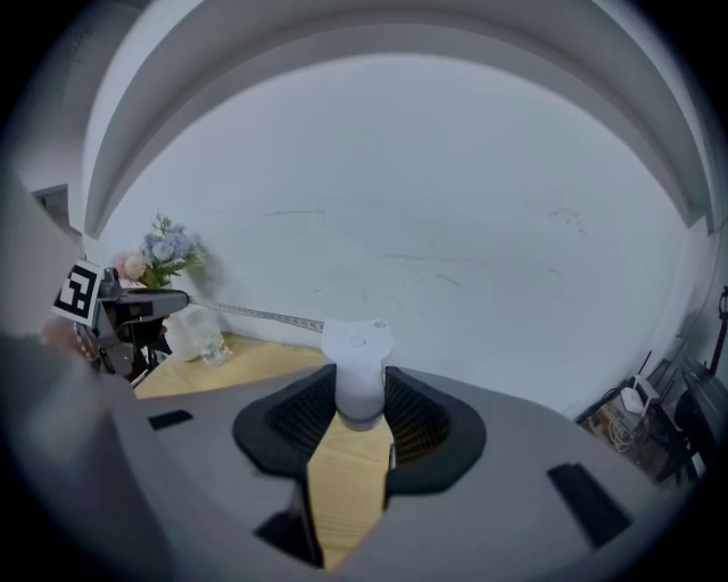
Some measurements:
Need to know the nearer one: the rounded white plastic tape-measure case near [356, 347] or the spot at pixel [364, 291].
rounded white plastic tape-measure case near [356, 347]
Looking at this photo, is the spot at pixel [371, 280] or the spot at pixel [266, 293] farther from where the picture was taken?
spot at pixel [266, 293]
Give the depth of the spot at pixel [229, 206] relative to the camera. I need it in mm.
279
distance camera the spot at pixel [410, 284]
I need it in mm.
291
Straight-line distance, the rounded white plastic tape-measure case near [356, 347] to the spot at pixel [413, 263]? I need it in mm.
200
